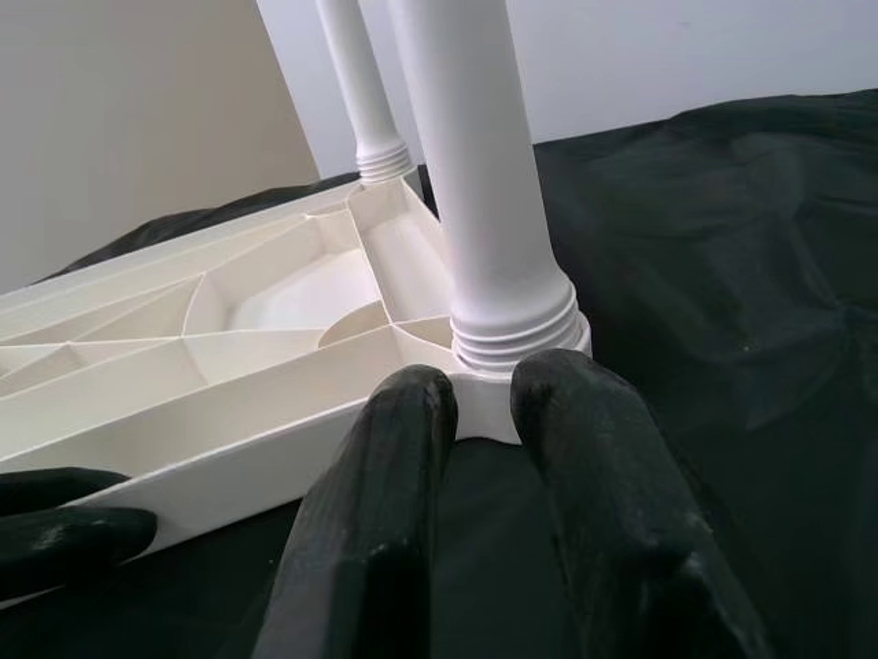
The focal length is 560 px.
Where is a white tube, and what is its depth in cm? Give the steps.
Position in the image: (382, 151)
Endpoints: (341, 93), (382, 82)
Span in the image = √((382 - 341)² + (93 - 82)²) = 42 px
Actual span ≈ 3.0 cm
Depth = focal length × actual span / span in the image = 560 × 3.0 / 42 = 40.0 cm
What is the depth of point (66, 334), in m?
0.33
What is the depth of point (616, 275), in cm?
28.8
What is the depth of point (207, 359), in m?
0.26
